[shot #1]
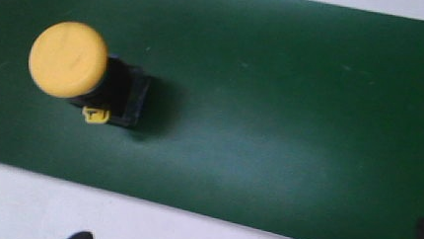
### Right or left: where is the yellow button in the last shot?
Left

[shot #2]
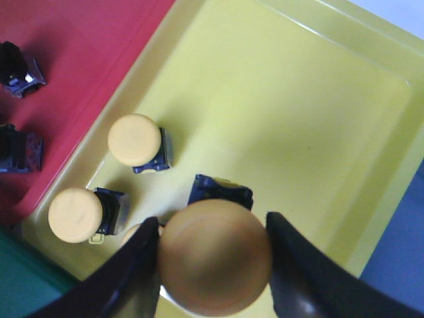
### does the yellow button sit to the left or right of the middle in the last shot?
Left

